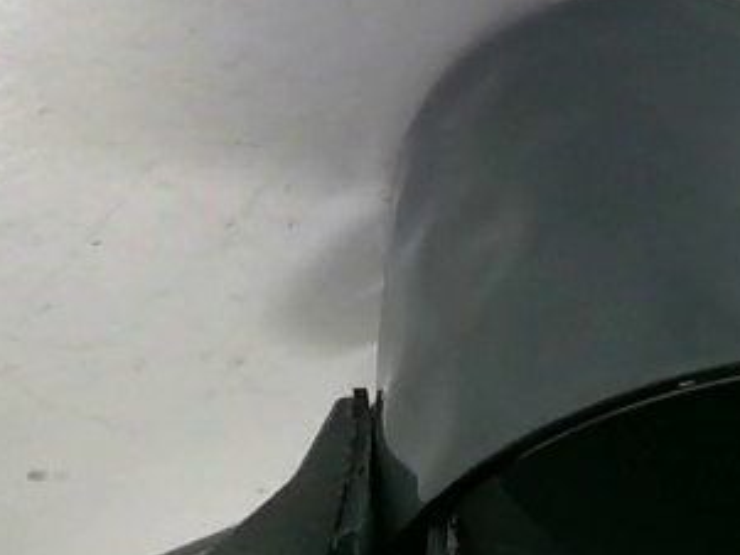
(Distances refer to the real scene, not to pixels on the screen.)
the point at (74,244) distance from the point at (699,524)	4.7 inches.
the point at (55,477) distance from viewpoint	8.7 inches.
measured distance the point at (55,477) to the point at (492,151)	5.3 inches.
the point at (431,128) to the point at (615,99) straight line	1.4 inches.
viewer distance to the point at (8,222)	6.7 inches.
